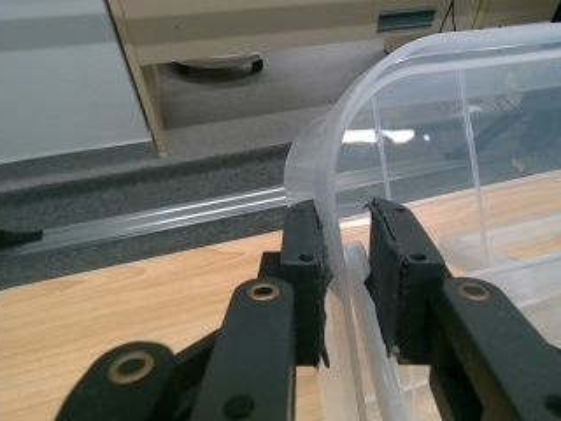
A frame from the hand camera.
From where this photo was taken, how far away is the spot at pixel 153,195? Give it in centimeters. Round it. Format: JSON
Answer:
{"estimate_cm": 125}
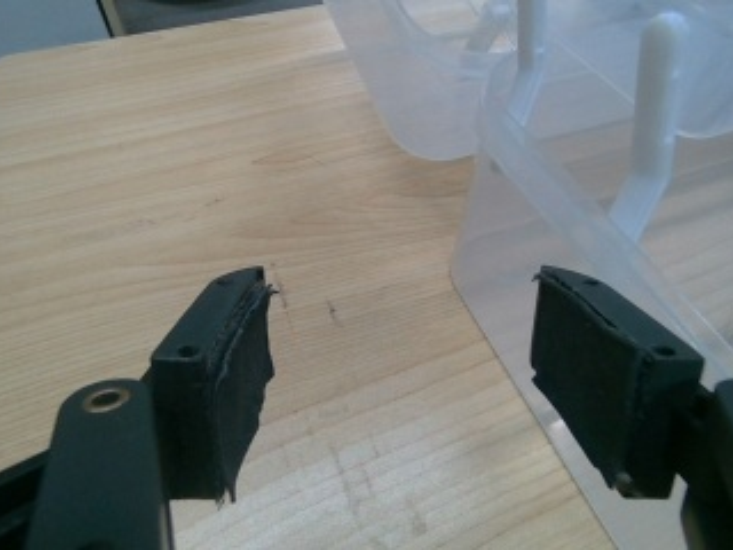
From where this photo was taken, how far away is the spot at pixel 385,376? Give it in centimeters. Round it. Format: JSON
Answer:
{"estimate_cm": 22}
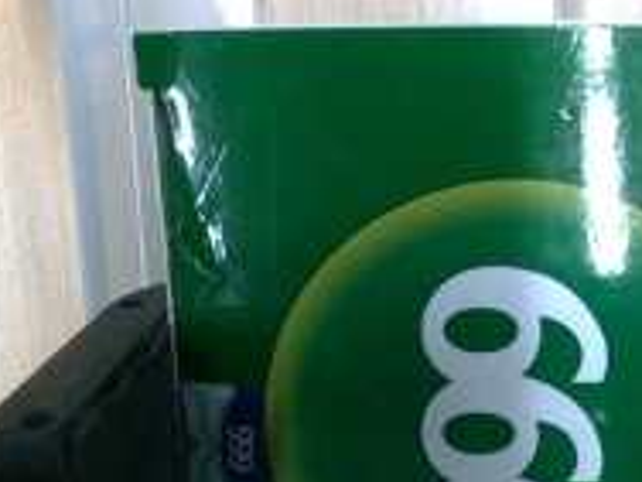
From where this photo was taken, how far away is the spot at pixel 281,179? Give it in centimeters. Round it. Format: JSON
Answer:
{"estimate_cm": 8}
